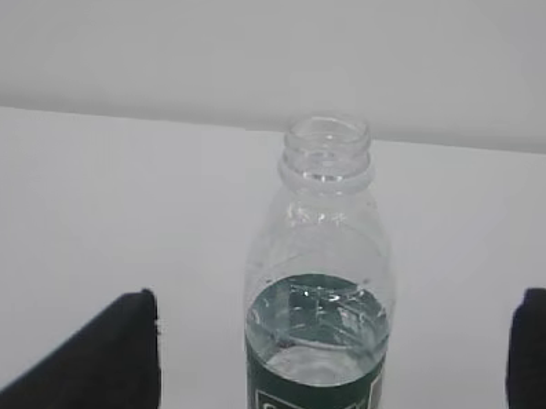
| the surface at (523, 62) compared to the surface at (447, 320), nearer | The surface at (447, 320). |
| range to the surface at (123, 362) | 4 in. |
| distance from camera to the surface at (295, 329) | 10 in. |
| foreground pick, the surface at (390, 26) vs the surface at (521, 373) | The surface at (521, 373). |
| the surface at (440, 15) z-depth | 19 in. |
